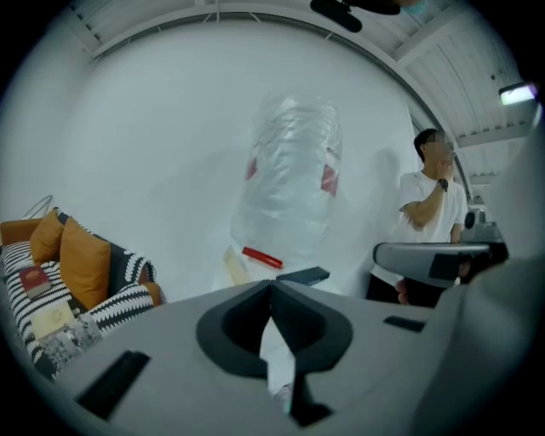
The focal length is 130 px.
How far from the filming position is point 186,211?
24.7 centimetres

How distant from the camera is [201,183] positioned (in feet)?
0.82

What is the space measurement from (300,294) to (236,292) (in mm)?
44

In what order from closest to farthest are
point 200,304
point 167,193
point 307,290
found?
point 200,304 → point 307,290 → point 167,193

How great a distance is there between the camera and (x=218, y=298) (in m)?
0.07

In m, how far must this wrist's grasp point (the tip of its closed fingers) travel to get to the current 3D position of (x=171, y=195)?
0.28

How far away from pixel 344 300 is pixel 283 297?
0.04m

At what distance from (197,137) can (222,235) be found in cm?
23.3

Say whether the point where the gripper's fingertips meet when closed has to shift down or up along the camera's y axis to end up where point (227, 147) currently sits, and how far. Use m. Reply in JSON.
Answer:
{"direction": "up", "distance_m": 0.209}

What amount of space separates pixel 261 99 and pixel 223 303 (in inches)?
15.66

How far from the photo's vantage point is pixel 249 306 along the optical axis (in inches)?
2.92

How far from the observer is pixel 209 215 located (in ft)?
0.84

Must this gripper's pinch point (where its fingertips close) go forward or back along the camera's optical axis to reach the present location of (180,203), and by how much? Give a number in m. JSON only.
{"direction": "forward", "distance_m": 0.134}

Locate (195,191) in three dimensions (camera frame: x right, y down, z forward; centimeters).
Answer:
(-16.3, -5.7, 24.9)

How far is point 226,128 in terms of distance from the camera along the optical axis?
0.25 metres

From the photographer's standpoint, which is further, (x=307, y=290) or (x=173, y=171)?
(x=173, y=171)

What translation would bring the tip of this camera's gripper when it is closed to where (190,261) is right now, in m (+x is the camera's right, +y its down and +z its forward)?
(-0.188, 0.042, 0.139)

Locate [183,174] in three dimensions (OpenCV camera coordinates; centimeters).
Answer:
(-19.4, -9.6, 24.3)

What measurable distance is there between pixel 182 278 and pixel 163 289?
77mm

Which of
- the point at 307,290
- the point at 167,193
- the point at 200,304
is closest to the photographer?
the point at 200,304

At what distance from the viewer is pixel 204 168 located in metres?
0.25

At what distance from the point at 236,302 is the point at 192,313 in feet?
0.08

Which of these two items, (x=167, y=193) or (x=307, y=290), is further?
(x=167, y=193)

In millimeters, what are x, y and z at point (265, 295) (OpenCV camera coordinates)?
(-5, 63, 93)

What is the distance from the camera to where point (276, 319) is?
0.09 meters

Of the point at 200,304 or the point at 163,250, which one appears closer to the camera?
the point at 200,304

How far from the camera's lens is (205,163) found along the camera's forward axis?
0.821 ft
